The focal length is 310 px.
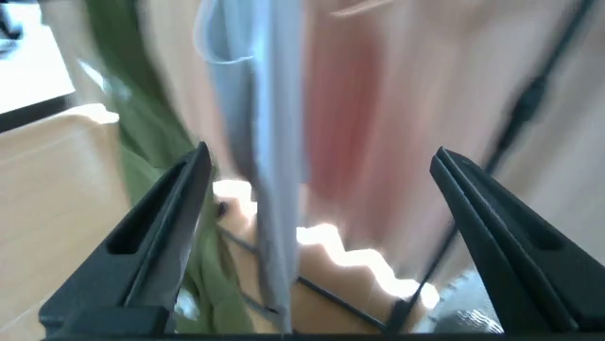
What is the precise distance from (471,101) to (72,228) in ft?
4.18

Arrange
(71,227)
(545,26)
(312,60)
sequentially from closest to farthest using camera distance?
(545,26) < (312,60) < (71,227)

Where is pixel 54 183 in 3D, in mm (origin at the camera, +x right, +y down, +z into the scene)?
(-978, 48, 1199)

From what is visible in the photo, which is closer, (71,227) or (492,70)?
(492,70)

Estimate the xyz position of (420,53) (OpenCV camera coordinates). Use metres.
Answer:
(0.233, -0.228, 0.589)

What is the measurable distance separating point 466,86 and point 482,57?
59 mm

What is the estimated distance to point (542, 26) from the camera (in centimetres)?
48.2

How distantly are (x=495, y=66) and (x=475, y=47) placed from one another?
50mm

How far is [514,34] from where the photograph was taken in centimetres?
50.3

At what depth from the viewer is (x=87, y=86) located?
4.000 ft

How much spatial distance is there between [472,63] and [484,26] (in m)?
0.06

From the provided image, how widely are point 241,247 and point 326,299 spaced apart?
343 mm

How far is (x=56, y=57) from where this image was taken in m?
1.20

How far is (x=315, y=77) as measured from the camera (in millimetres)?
718

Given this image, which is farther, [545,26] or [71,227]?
[71,227]

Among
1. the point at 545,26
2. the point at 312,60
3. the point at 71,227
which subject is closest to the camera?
the point at 545,26

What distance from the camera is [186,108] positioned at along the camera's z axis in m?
1.04

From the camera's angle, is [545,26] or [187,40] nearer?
[545,26]

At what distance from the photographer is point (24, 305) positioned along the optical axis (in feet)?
2.90

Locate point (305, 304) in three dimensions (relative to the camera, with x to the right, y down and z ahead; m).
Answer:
(0.017, 0.395, 0.903)

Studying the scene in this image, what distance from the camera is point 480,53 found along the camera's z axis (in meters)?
0.54

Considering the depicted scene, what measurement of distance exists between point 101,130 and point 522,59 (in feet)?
5.28

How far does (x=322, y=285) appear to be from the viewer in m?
0.94
